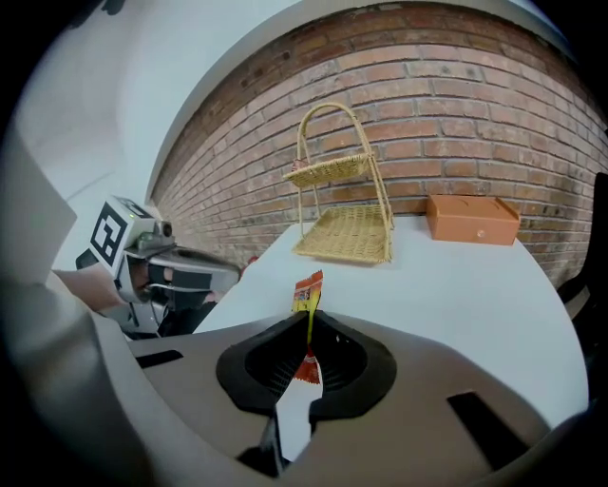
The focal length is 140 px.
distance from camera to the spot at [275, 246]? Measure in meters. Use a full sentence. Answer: The depth of the spot at [275, 246] is 0.509 meters.
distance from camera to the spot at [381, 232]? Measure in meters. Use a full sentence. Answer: The depth of the spot at [381, 232] is 0.358 meters.
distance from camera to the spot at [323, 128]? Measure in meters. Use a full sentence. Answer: The depth of the spot at [323, 128] is 0.385 meters.
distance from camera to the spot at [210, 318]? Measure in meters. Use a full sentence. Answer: The depth of the spot at [210, 318] is 0.293 meters.
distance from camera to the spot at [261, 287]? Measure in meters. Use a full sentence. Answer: The depth of the spot at [261, 287] is 0.346 meters.
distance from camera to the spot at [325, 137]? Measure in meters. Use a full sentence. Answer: The depth of the spot at [325, 137] is 0.399 meters.
